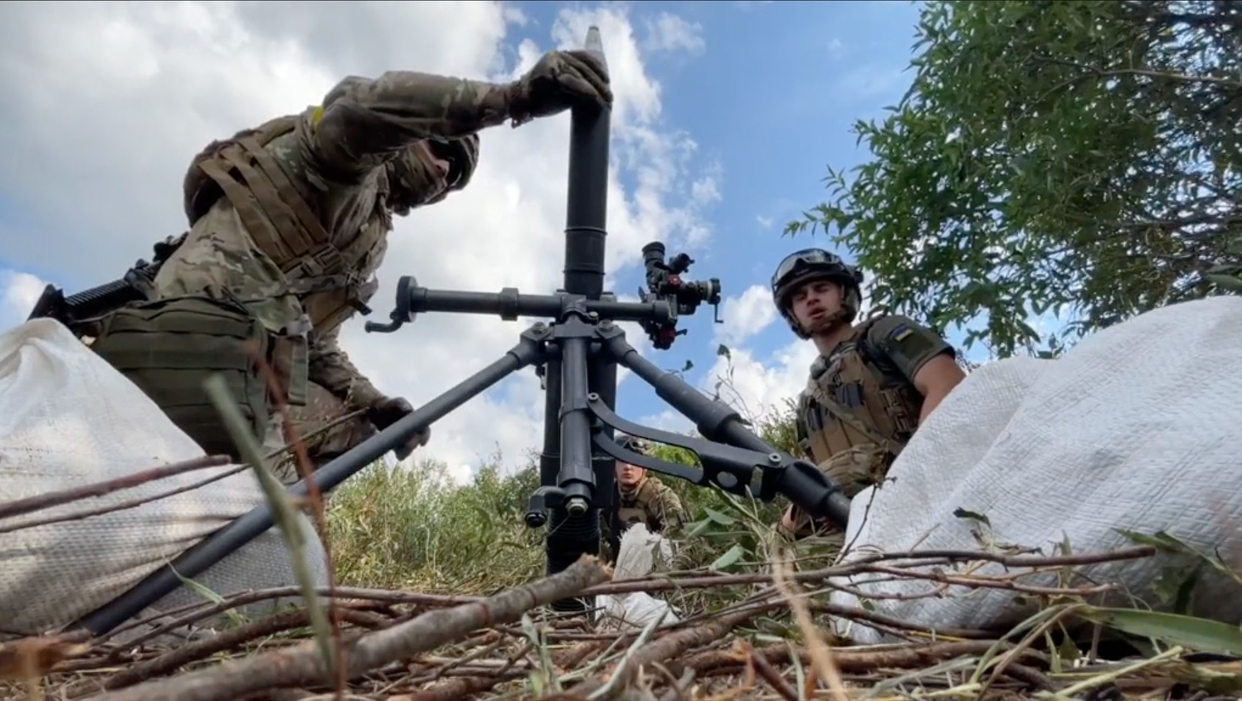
is the tactical glove at pixel <559, 86> thinner than 0.3 ft across
(yes/no)
Answer: No.
i need the depth for the soldier wearing helmet at pixel <312, 248>
Answer in feet.
Answer: 8.4
The soldier wearing helmet at pixel <312, 248> is how far from the tactical glove at pixel <559, 86>, in feet?
Answer: 2.2
